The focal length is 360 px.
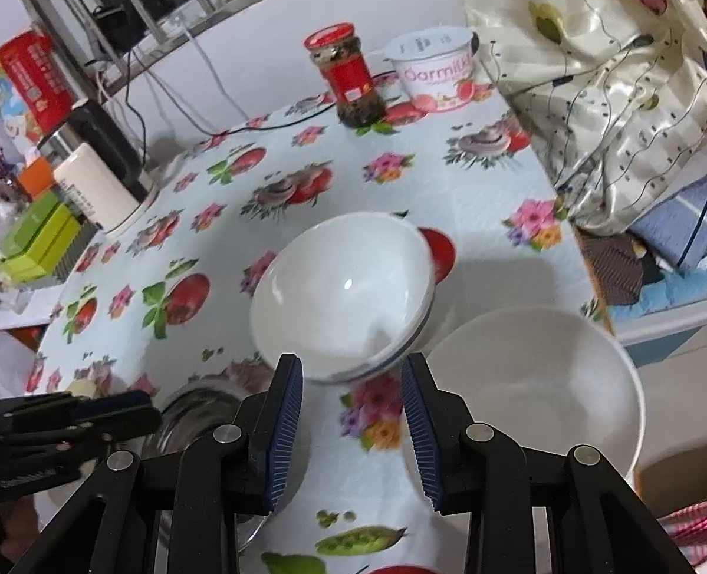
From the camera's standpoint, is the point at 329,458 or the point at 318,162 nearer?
the point at 329,458

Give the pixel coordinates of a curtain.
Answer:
(614, 17)

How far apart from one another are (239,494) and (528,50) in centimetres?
60.9

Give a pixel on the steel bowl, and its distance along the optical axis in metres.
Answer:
(208, 418), 0.223 metres

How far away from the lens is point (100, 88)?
2.099 ft

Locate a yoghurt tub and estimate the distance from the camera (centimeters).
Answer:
(436, 69), 35.1 centimeters

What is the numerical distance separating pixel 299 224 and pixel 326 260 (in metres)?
0.14

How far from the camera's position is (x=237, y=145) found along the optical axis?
57.1 centimetres

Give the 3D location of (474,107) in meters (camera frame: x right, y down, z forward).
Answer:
(0.149, -0.218, 0.388)

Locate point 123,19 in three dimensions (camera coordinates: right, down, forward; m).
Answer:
(-0.551, -0.633, 0.556)

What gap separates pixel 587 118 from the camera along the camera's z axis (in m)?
0.38

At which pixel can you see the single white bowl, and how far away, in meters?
[531,387], 0.171 meters

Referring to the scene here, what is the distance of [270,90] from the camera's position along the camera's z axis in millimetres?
662

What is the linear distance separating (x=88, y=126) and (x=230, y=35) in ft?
1.08

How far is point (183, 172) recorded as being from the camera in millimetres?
603

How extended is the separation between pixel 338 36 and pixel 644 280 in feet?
1.92

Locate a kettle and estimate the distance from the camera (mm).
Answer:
(98, 187), 493 mm

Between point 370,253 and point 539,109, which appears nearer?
point 370,253

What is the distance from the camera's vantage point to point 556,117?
1.401ft

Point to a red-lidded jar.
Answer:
(345, 71)

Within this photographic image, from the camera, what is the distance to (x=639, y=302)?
1.493 ft

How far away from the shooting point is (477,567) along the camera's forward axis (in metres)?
0.05

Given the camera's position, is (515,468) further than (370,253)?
No
